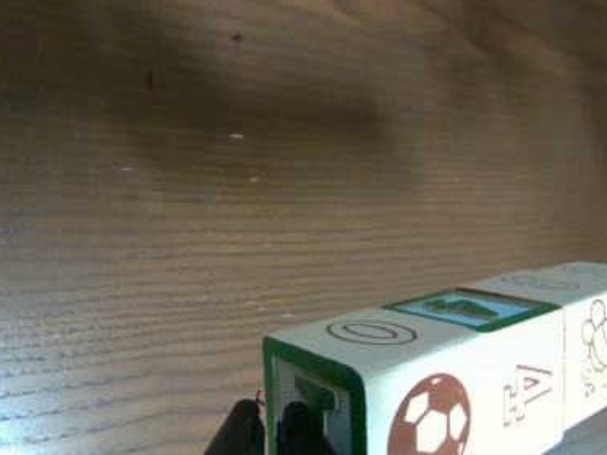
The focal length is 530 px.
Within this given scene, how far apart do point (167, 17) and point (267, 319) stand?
11.9 centimetres

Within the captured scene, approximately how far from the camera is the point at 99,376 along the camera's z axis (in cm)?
17.2

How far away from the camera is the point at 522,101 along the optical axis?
0.31 metres

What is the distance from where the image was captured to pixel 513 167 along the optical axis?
312 mm

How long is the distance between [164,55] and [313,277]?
107 millimetres

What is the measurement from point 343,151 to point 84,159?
0.11 m

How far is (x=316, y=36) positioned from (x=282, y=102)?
3.2 centimetres

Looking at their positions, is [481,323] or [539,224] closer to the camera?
[481,323]

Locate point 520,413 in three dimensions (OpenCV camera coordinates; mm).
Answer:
(43, 37, 106)

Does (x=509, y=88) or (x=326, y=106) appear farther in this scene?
(x=509, y=88)

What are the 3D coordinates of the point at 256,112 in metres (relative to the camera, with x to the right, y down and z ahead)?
(-0.018, -0.044, 0.202)

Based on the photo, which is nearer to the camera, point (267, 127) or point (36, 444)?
point (36, 444)

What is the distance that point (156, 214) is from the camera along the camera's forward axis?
18.0cm

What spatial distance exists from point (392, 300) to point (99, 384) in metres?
0.14

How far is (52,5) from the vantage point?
0.15 m

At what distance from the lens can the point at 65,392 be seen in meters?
0.17

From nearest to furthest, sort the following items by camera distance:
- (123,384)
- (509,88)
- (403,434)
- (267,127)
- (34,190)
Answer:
(403,434), (34,190), (123,384), (267,127), (509,88)

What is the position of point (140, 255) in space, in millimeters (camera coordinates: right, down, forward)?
(-56, 9, 178)

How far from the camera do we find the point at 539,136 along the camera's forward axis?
1.070 ft

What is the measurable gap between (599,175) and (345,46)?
0.25 meters

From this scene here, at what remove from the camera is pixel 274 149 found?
0.21 meters

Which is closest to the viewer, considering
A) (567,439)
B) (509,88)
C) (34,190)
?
(34,190)

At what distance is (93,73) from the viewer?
0.16 meters
